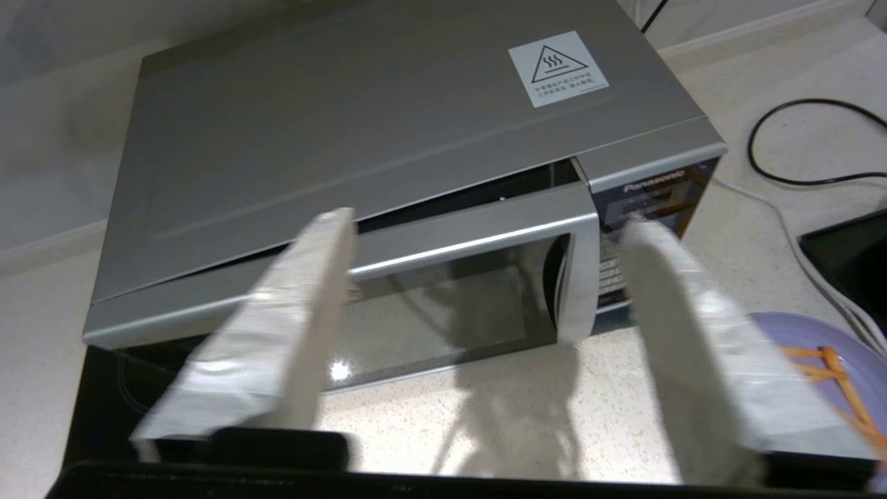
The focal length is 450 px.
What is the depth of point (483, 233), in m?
0.301
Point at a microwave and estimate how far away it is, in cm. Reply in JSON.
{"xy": [490, 120], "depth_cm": 34.3}
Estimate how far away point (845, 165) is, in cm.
55.1
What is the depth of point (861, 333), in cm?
45.8
